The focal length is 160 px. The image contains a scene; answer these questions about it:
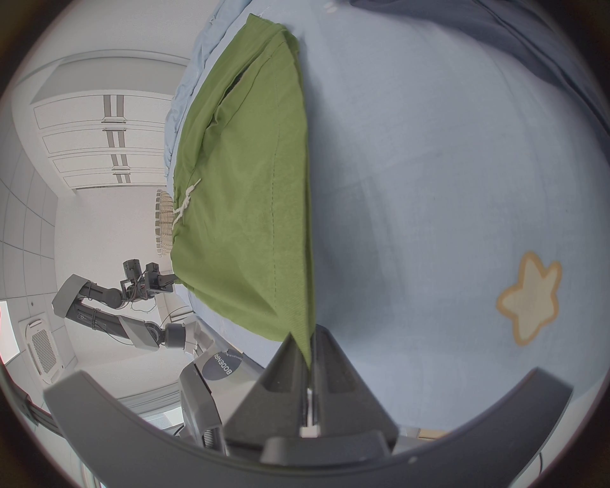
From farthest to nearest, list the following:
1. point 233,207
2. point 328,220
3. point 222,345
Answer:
point 222,345 → point 233,207 → point 328,220

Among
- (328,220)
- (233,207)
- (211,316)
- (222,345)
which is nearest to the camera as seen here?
(328,220)

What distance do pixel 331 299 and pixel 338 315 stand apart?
0.034 feet

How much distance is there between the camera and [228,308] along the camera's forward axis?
18.3 centimetres

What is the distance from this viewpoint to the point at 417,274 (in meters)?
0.061

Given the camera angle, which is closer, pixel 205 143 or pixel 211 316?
pixel 205 143

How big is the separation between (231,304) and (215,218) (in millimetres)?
101

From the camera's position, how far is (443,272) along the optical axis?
5.4cm

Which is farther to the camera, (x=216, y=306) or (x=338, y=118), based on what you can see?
(x=216, y=306)

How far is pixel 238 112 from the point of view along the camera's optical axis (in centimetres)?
14.1

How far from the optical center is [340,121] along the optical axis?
0.077 metres

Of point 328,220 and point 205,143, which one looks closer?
point 328,220

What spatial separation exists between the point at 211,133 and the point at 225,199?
0.112m

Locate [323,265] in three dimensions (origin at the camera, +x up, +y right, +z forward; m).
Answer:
(-0.012, 0.011, 0.096)

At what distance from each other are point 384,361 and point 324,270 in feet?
0.204

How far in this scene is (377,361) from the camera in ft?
0.247

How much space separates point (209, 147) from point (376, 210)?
239 mm

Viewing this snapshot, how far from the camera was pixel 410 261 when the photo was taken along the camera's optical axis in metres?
0.063

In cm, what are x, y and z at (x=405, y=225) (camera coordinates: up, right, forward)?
(0.8, 4.3, 6.3)

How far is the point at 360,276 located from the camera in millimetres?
80

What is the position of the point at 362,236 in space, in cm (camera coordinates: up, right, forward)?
(0.4, 2.9, 7.8)

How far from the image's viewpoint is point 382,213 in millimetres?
70

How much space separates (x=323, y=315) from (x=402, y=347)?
5.0cm
